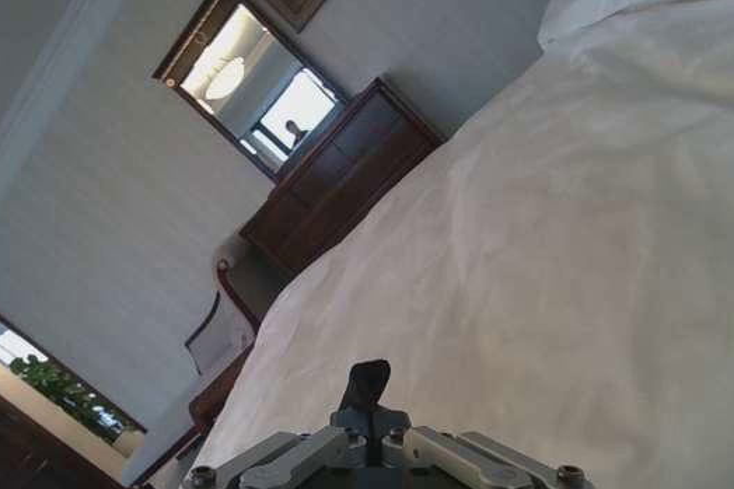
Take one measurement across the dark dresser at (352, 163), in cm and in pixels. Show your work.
True size ≈ 114.9 cm
Endpoints: (261, 251), (410, 108)
Size in pixels = √((410 - 261)² + (251 - 108)²) = 207 px
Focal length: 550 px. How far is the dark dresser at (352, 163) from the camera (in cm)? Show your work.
Depth = focal length × true size / size in pixels = 550 × 114.9 / 207 = 305.3 cm
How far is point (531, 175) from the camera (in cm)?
61.8
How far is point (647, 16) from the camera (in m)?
0.725
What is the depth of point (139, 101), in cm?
343.4
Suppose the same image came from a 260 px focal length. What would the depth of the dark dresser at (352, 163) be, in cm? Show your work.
Depth = focal length × true size / size in pixels = 260 × 114.9 / 207 = 144.3 cm
